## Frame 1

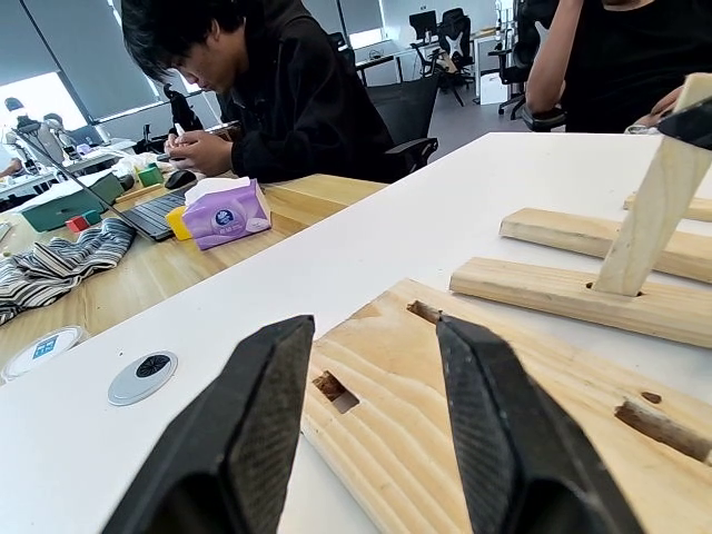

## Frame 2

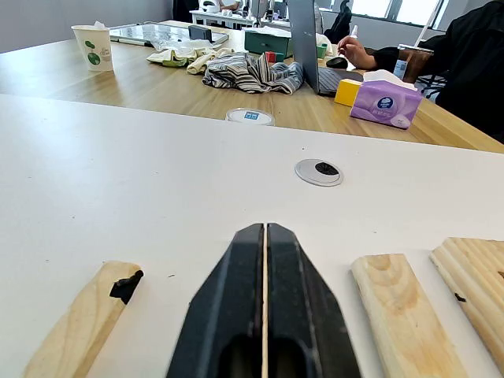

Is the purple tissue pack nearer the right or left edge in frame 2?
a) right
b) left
a)
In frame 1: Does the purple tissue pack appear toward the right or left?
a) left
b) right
a)
